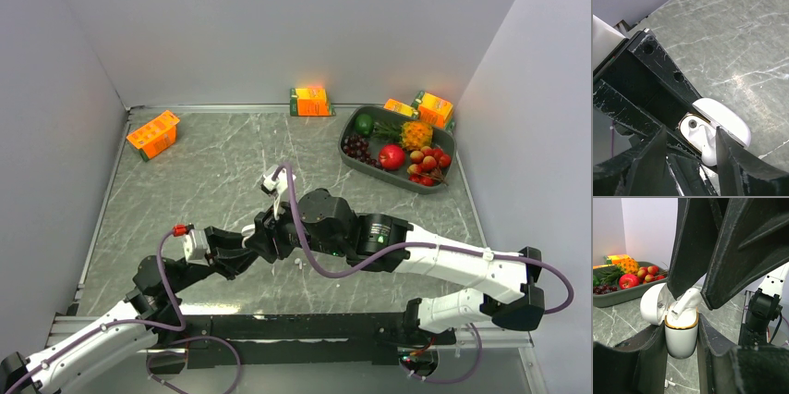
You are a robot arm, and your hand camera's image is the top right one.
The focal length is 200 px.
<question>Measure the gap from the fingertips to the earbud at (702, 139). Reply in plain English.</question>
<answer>The Euclidean distance from the gripper fingertips to the earbud at (702, 139) is 1.5cm.</answer>
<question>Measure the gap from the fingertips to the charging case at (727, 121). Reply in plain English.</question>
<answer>The Euclidean distance from the gripper fingertips to the charging case at (727, 121) is 2.8cm.</answer>
